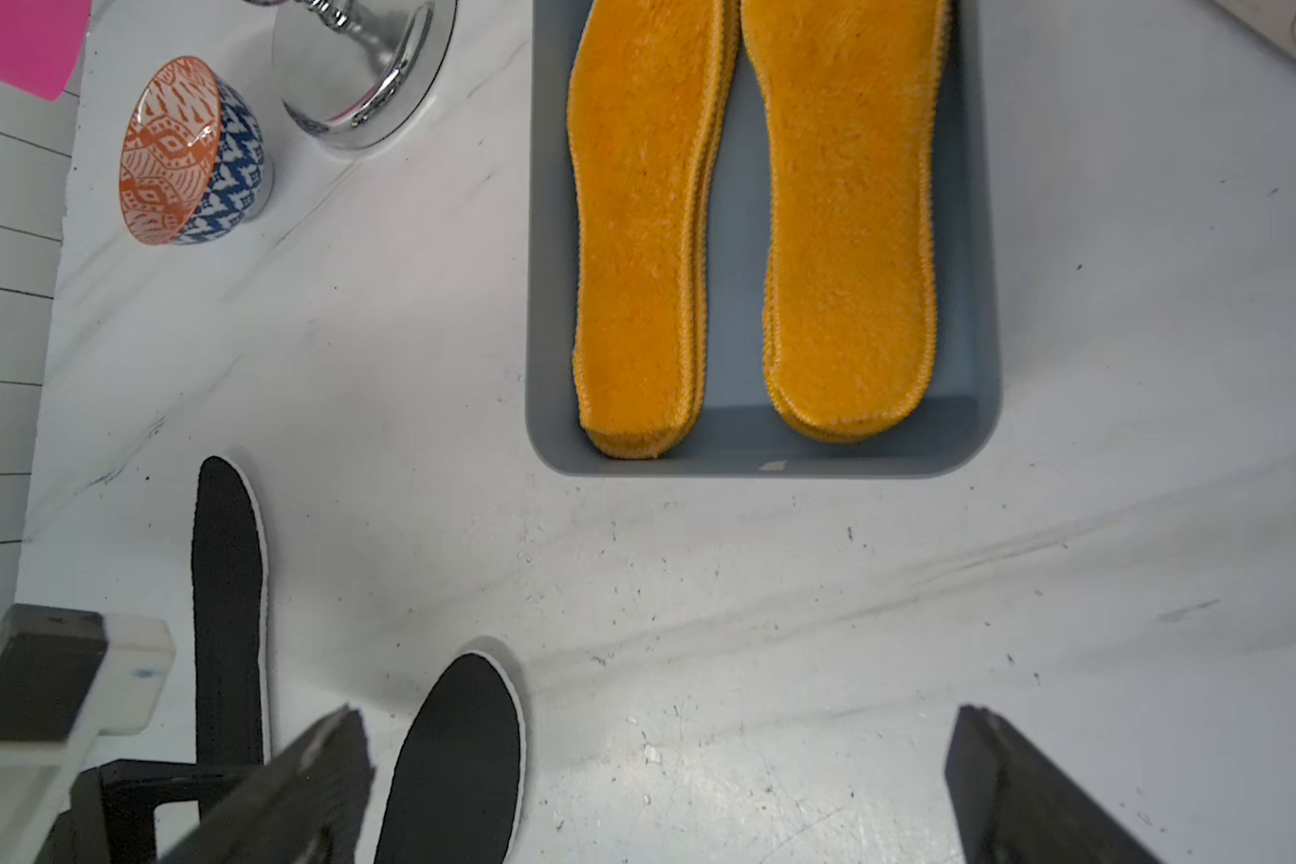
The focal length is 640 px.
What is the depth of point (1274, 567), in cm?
19.7
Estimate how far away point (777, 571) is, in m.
0.266
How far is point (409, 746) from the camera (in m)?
0.336
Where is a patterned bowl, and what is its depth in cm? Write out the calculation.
Position in the image: (183, 137)
Opposite edges: (159, 70), (211, 238)
Size in the image = √((211 - 159)² + (238 - 70)²) = 176 px
True size ≈ 12.2 cm
Depth = focal length · true size / size in the image = 640 · 12.2 / 176 = 44.4 cm
